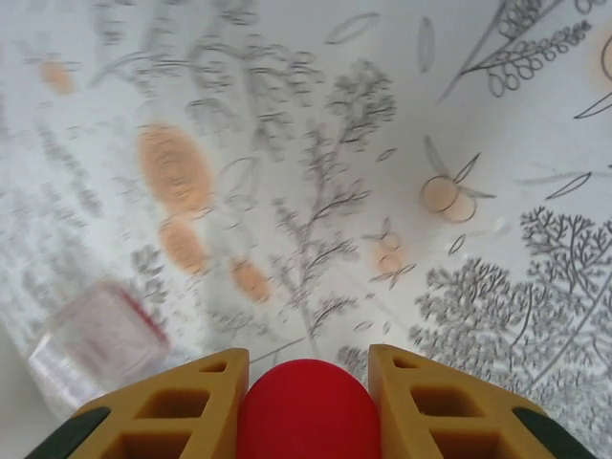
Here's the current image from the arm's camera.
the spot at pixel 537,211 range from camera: 9 cm
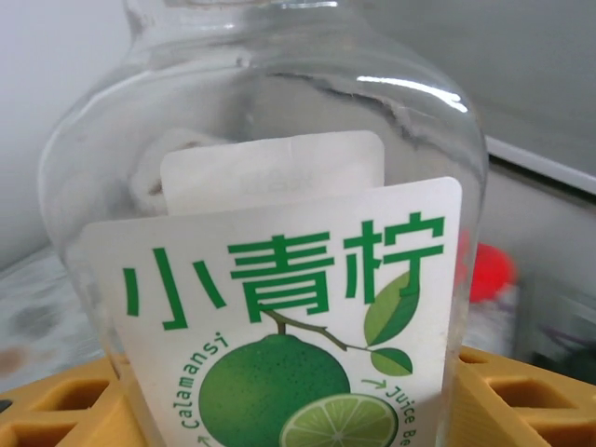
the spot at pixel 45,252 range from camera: 58 cm
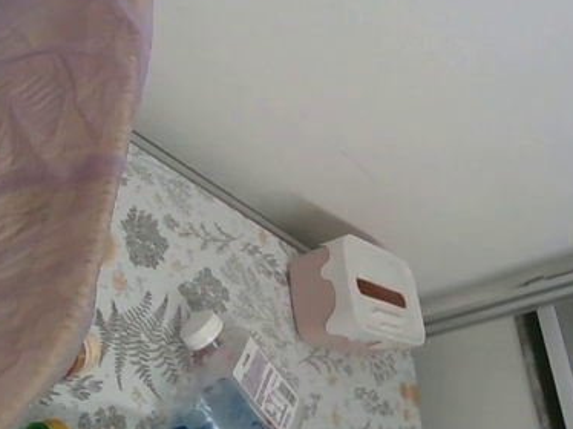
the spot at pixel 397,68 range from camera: 61 cm
